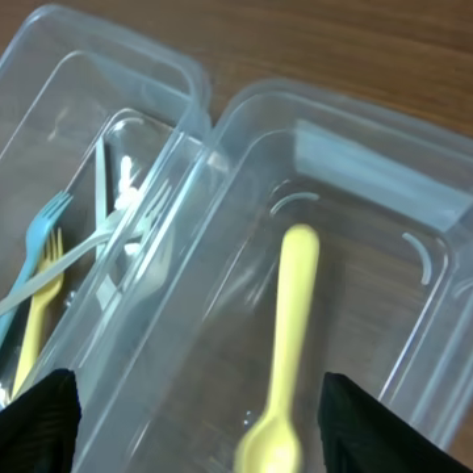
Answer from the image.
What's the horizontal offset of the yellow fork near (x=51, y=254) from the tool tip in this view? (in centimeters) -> Best guess: 11.0 centimeters to the left.
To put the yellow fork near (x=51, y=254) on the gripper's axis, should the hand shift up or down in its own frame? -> It's down.
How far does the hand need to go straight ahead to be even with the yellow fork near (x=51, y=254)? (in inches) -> Approx. 8.2 inches.
